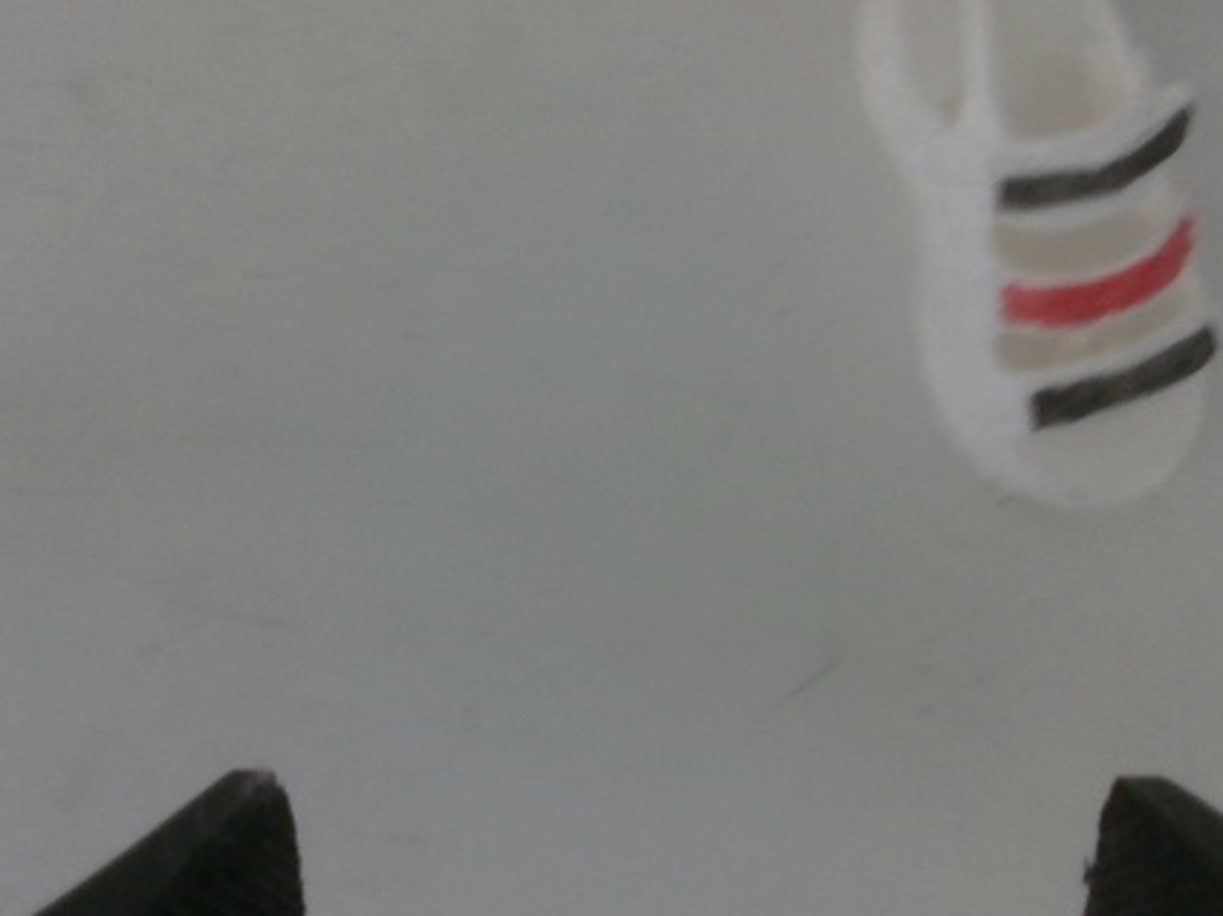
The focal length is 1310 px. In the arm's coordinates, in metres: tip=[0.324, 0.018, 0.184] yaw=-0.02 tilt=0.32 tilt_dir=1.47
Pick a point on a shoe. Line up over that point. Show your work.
Shoe: at (1100, 391)
Going straight down, the gripper lands at: (638, 623)
Offset right in the image ~ 0.092 m
Offset up in the image ~ 0.052 m
Image right, in the arm's axes = (cos(yaw), sin(yaw)) = (cos(-0.02), sin(-0.02)) = (1.000, -0.020)
Image up, in the arm's axes = (-sin(yaw), cos(yaw)) = (0.020, 1.000)
Move = offset right * image right + offset up * image up = 0.092 * (1.000, -0.020) + 0.052 * (0.020, 1.000) = (0.093, 0.050) m
New position = tip + move = (0.324, 0.018) + (0.093, 0.050) = (0.417, 0.068) m
Length of the move = sqrt(0.093**2 + 0.050**2) = 0.106 m
Lined up to begin with (within 0.02 m)? 0.106 >= 0.02, so no
